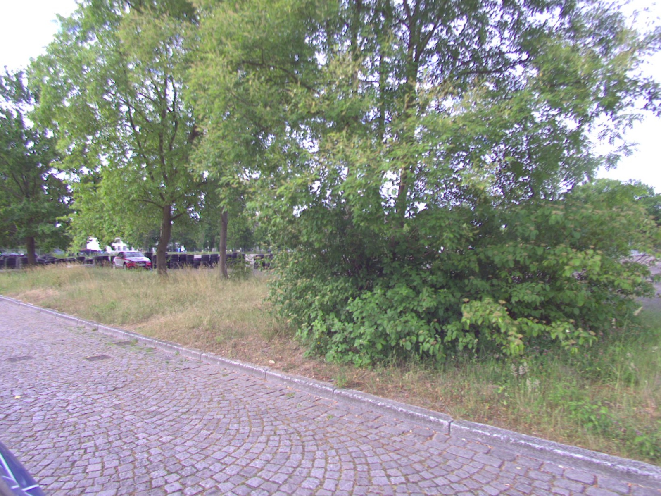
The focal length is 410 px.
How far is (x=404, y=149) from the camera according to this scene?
13.4ft

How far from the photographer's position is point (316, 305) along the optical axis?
6.51 meters

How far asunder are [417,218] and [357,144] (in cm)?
99

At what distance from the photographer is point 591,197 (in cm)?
626

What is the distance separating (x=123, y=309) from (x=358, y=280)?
19.7 feet

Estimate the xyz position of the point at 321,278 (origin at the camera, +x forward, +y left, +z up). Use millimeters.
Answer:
(6836, 148, -492)

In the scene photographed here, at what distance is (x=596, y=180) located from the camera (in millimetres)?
5317

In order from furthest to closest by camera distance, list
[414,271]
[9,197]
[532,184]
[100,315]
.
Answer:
1. [9,197]
2. [100,315]
3. [532,184]
4. [414,271]

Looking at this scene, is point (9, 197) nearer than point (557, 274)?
No

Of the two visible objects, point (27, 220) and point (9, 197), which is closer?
point (27, 220)

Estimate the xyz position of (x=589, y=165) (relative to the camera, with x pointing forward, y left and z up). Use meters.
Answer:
(5.43, -3.38, 1.05)

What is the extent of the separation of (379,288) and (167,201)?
10595 mm

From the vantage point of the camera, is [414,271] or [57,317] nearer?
[414,271]

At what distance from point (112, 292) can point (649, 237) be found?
1278 centimetres

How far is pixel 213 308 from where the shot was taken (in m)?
9.08

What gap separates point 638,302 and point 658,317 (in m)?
1.68

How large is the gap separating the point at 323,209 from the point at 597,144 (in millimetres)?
3530

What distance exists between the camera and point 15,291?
48.8ft

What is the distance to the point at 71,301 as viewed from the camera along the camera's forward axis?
36.8 ft

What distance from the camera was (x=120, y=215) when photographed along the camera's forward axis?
12.1 meters

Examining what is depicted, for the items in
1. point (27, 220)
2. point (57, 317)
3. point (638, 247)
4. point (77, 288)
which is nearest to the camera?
point (638, 247)

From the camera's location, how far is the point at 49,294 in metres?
12.8

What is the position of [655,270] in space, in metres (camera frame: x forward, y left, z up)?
(5.20, -4.05, -0.28)
